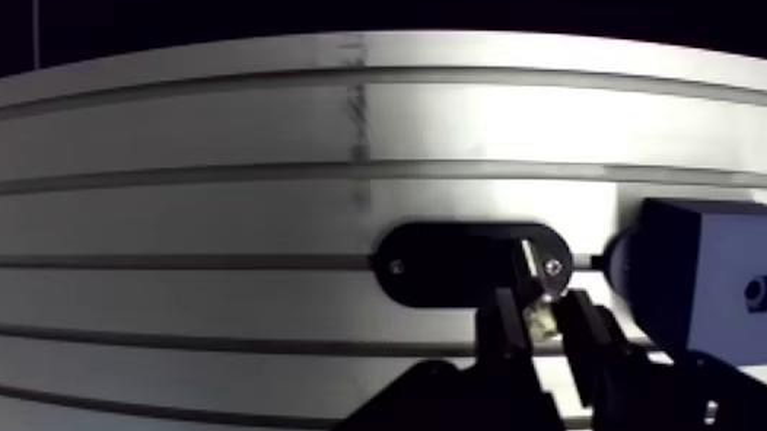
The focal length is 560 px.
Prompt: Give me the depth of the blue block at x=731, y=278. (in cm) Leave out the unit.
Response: 23.1

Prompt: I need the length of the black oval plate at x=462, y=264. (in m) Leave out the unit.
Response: 0.106

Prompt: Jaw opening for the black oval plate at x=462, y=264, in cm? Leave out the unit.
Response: 4.5

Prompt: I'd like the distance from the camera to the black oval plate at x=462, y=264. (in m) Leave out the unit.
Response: 0.288

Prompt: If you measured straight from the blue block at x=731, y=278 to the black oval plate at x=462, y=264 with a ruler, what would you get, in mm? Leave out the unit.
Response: 134

